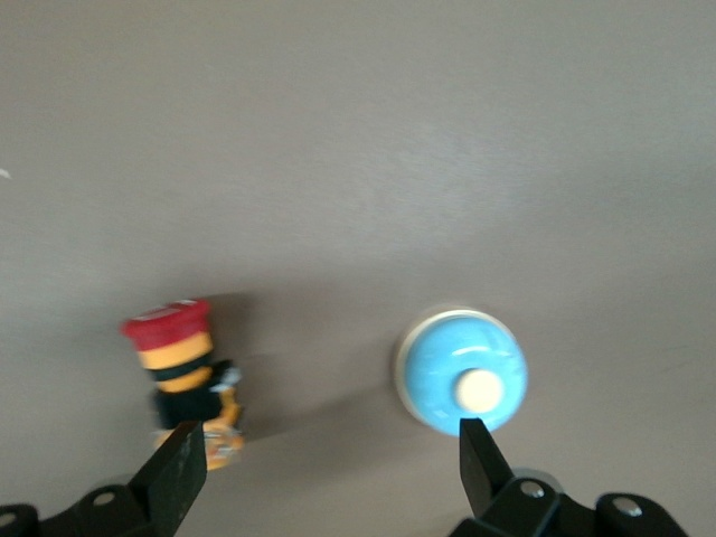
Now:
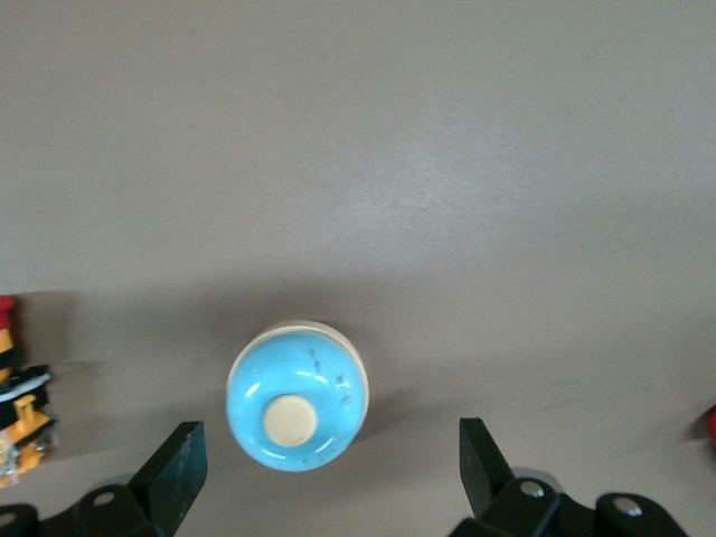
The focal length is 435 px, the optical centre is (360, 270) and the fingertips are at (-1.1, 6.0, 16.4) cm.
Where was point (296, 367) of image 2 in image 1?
[476, 346]
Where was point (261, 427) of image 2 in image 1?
[453, 398]
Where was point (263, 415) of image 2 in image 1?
[454, 388]
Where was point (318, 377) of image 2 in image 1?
[496, 352]
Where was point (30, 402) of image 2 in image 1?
[233, 392]
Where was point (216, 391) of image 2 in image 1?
[380, 374]
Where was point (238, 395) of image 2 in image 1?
[426, 373]
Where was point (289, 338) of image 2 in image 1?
[459, 321]
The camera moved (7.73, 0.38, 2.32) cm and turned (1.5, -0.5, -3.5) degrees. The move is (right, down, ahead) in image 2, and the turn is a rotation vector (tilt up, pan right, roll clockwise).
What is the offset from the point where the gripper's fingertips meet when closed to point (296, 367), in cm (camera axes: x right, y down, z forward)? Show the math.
Match in image 1: (476, 346)
Lens distortion: small
With the camera's turn undone = (476, 346) rotated by (-1.5, 0.5, 3.5) degrees = (475, 365)
Parallax in x = 475 - 296 = 179 px
Pixels from centre = 475 - 360 = 115 px
Depth = (focal length · move right - pixels from centre · move ahead) / parallax = (435 · 7.73 - 115 · 2.32) / 179 = (3362.55 - 266.8) / 179 = 3095.75 / 179 = 17.3 cm
Right of the camera = (x - centre x) · depth / focal length = (296 - 360) · 17.3 / 435 = -2.5 cm
Down from the camera = (y - centre y) · depth / focal length = (367 - 270) · 17.3 / 435 = 3.9 cm
From the fingertips = (right, down, depth) - fingertips = (-2.5, 3.9, 17.3) - (-1.1, 6.0, 16.4) = (-1.4, -2.1, 0.9) cm
Would closing now pinch that exact spot? no
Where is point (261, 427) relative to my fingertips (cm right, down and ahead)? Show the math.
Match in image 1: (453, 398)
Lens distortion: small
With the camera's turn undone = (453, 398) rotated by (-1.5, 0.5, 3.5) degrees = (449, 416)
Parallax in x = 449 - 261 = 188 px
Pixels from centre = 449 - 360 = 89 px
Depth = (focal length · move right - pixels from centre · move ahead) / parallax = (435 · 7.73 - 89 · 2.32) / 188 = (3362.55 - 206.48) / 188 = 3156.07 / 188 = 16.8 cm
Right of the camera = (x - centre x) · depth / focal length = (261 - 360) · 16.8 / 435 = -3.8 cm
Down from the camera = (y - centre y) · depth / focal length = (427 - 270) · 16.8 / 435 = 6.1 cm
From the fingertips = (right, down, depth) - fingertips = (-3.8, 6.1, 16.8) - (-1.1, 6.0, 16.4) = (-2.7, 0.1, 0.4) cm
Would closing now pinch that exact spot? maybe
